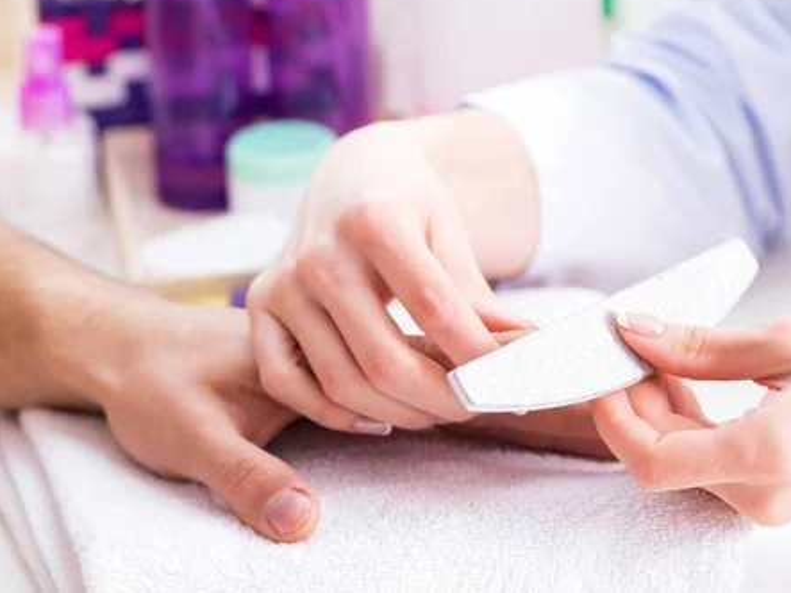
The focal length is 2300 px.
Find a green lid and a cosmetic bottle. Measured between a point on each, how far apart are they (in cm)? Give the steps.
Green lid: pixel (277, 152), depth ≈ 132.1 cm
Cosmetic bottle: pixel (31, 154), depth ≈ 134.5 cm
Offset in the image plane ≈ 14.6 cm
Depth offset = 134.5 − 132.1 = 2.4 cm
Distance = √(offset in the image plane² + depth offset²) = √(14.6² + 2.4²) = 14.8 cm
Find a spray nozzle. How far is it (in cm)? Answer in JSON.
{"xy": [45, 83], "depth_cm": 134.9}
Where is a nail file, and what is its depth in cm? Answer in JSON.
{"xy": [600, 343], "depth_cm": 98.1}
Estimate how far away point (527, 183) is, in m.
1.20
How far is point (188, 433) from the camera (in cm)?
103.1
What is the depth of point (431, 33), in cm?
144.1
